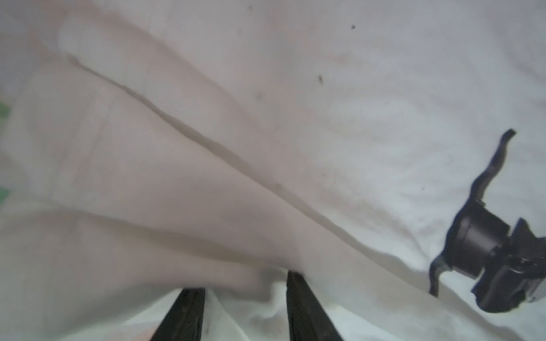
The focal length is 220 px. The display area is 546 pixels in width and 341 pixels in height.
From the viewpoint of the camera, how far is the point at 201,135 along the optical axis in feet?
0.289

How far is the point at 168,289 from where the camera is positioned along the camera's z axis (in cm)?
8.3

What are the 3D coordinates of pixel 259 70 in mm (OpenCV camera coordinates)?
(-6, -39, 89)

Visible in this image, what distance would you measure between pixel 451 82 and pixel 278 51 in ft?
0.296

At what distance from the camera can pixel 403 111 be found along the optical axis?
11.5cm

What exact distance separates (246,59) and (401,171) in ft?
0.310

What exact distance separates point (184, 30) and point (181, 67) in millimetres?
12

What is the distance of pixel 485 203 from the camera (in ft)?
0.490

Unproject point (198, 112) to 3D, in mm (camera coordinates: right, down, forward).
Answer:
(-30, -22, 85)

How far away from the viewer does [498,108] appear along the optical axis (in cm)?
13.3

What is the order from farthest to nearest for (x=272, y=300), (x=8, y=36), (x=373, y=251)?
(x=373, y=251), (x=272, y=300), (x=8, y=36)

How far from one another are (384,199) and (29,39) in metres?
0.162

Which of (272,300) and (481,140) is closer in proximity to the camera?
(272,300)

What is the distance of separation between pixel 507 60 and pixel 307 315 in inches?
6.04

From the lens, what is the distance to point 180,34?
7.7cm

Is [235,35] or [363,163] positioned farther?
[363,163]

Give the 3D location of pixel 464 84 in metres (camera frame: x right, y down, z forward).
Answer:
(0.095, -0.041, 0.123)

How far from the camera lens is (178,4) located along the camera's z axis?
7.5cm

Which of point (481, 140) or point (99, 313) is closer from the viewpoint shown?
point (99, 313)

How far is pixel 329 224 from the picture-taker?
120 mm

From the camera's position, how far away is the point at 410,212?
13.4cm

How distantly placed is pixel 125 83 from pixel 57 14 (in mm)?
29

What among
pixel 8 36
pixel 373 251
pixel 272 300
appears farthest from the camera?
pixel 373 251
